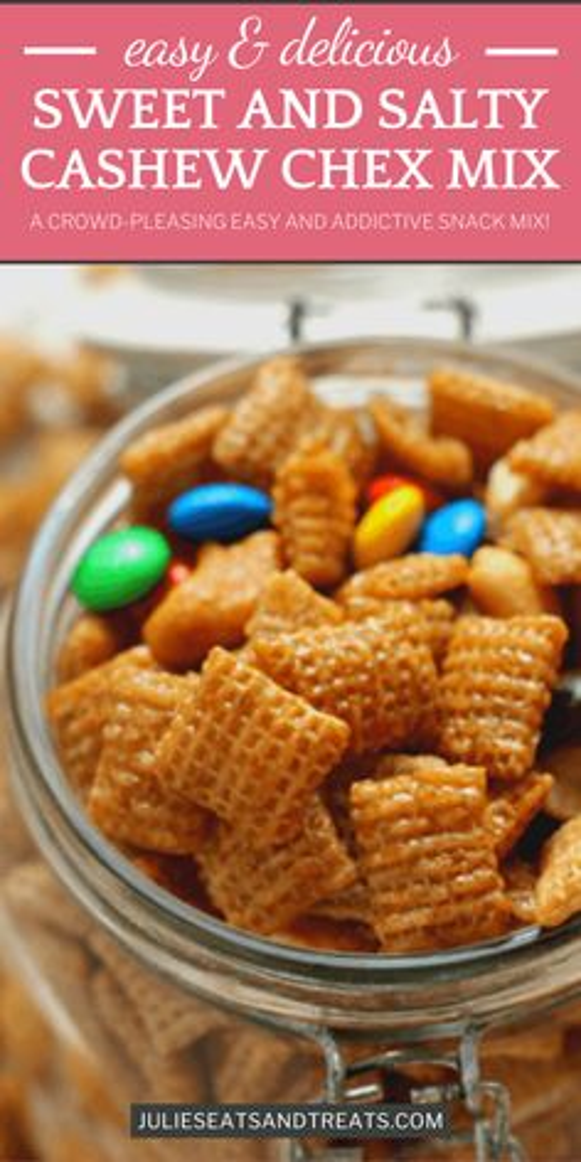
Give the depth of the yellow candy at <390, 525> relative to the camera. Give it in cm. No need to be exact. Reply in plain English. 27 cm, roughly.
